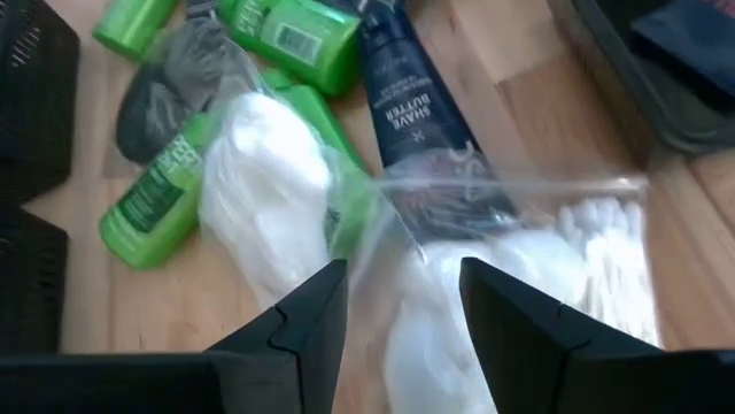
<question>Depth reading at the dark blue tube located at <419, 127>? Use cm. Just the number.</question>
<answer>14.9</answer>
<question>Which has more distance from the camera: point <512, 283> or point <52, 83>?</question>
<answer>point <52, 83></answer>
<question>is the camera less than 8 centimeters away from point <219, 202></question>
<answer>No.</answer>
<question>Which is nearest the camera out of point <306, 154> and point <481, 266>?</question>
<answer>point <481, 266></answer>
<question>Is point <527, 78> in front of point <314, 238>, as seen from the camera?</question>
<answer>No.</answer>
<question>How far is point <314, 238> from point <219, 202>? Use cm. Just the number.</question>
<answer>4.1</answer>
